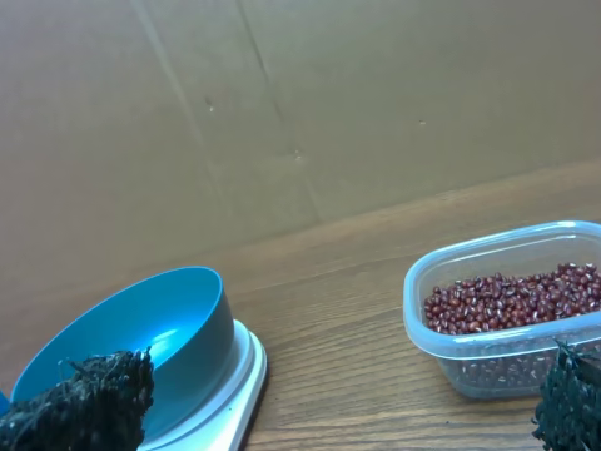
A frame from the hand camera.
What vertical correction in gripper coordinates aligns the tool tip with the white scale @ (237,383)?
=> 7.5 in down
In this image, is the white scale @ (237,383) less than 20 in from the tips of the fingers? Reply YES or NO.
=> YES
